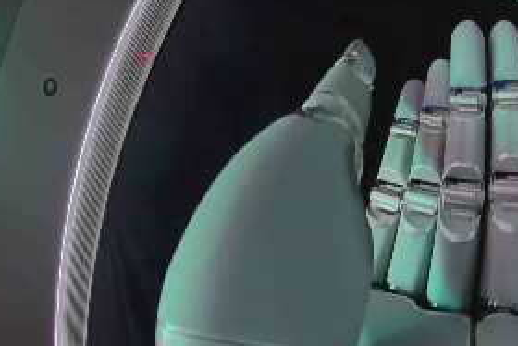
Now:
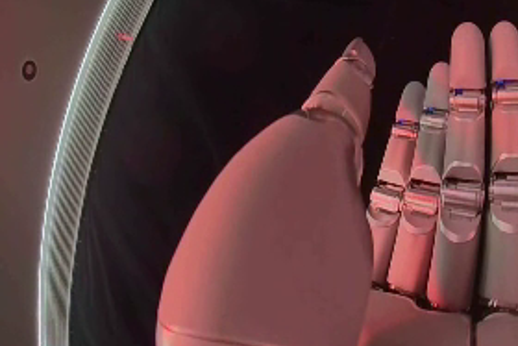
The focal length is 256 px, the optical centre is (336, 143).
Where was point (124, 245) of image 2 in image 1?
[144, 261]
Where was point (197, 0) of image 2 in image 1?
[216, 20]
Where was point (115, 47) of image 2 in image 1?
[135, 64]
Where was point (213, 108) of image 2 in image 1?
[235, 129]
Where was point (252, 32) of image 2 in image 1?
[273, 54]
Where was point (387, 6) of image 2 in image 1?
[408, 29]
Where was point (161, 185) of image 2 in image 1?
[182, 205]
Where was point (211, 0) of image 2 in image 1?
[231, 21]
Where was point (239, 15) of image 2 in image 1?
[260, 37]
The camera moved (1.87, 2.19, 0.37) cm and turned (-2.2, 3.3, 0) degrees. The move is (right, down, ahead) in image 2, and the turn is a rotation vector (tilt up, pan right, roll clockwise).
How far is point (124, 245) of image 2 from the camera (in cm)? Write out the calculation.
Same point in image 1: (144, 261)
Lens distortion: too large to triangulate
Depth by eye ≈ 67.4 cm
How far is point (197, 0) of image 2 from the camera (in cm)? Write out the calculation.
Same point in image 1: (216, 20)
Lens distortion: too large to triangulate
Depth by eye ≈ 77.9 cm
